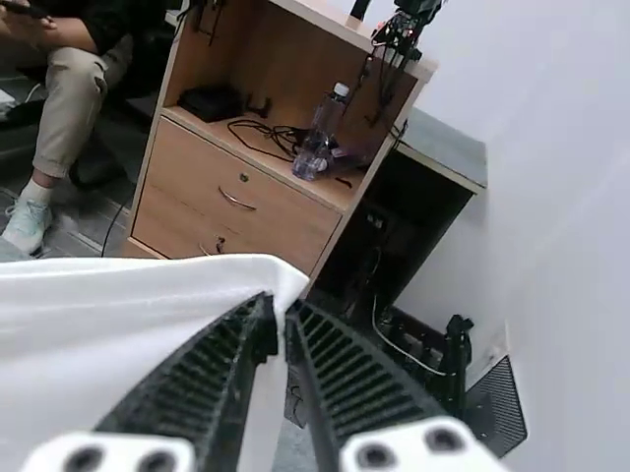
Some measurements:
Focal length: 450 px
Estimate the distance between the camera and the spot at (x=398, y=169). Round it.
1.26 m.
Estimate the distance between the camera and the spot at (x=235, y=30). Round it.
1.09 m.
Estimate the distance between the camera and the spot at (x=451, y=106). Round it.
1.36 m.
